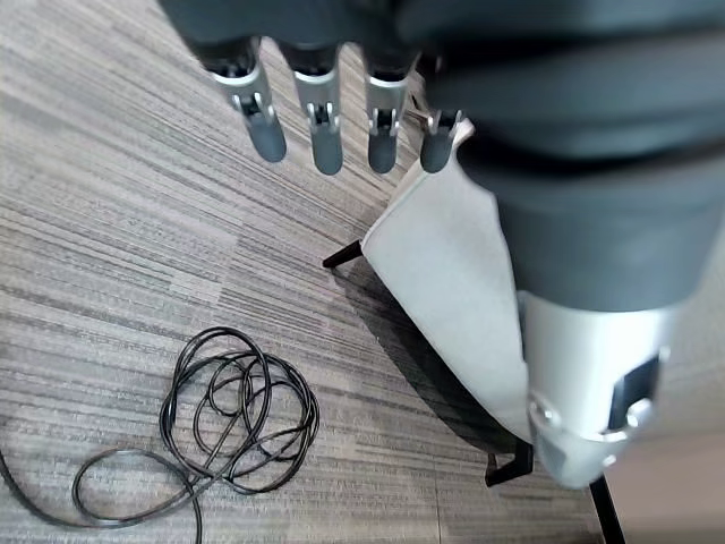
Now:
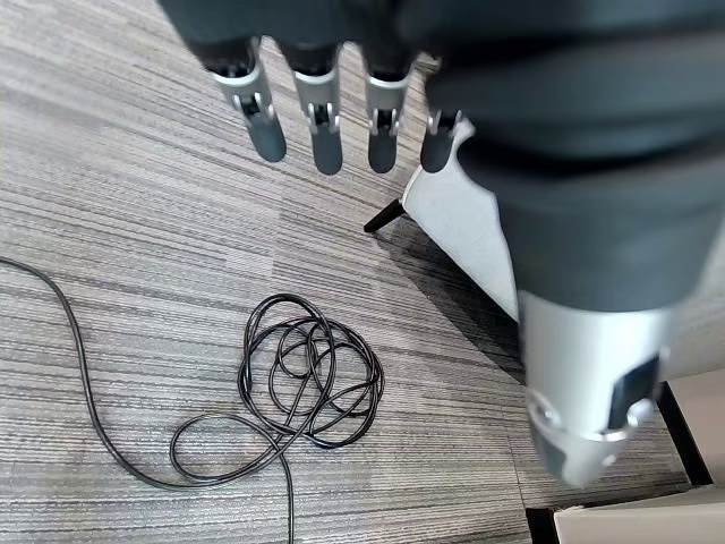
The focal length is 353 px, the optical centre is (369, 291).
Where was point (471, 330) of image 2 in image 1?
[415, 375]
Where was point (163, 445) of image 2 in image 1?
[67, 479]
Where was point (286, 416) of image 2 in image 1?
[206, 456]
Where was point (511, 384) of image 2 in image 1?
[446, 434]
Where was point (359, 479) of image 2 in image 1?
[276, 529]
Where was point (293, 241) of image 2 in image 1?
[247, 269]
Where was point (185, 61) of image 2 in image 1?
[164, 73]
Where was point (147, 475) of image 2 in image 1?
[44, 511]
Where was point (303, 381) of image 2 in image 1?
[231, 419]
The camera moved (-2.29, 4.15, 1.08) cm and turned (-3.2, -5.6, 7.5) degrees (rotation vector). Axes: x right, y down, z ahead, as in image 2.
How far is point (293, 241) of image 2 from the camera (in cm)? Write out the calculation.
Same point in image 1: (247, 269)
Lens distortion: small
With the camera's turn undone = (247, 269) rotated by (3.2, 5.6, -7.5) degrees = (281, 264)
Disparity in y = 264 - 241 = 23 px
Pixels from centre = 264 - 291 = -27 px
Depth = (focal length * move down - pixels from centre * move ahead) / disparity = (353 * 4.15 - (-27) * 1.08) / 23 = (1464.95 - (-29.16)) / 23 = 1494.11 / 23 = 65.0 cm
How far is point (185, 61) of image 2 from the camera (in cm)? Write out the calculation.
Same point in image 1: (164, 73)
Lens distortion: small
With the camera's turn undone = (164, 73) rotated by (3.2, 5.6, -7.5) degrees = (175, 84)
Disparity in y = 84 - 61 = 23 px
Pixels from centre = 84 - 291 = -207 px
Depth = (focal length * move down - pixels from centre * move ahead) / disparity = (353 * 4.15 - (-207) * 1.08) / 23 = (1464.95 - (-223.56)) / 23 = 1688.51 / 23 = 73.4 cm
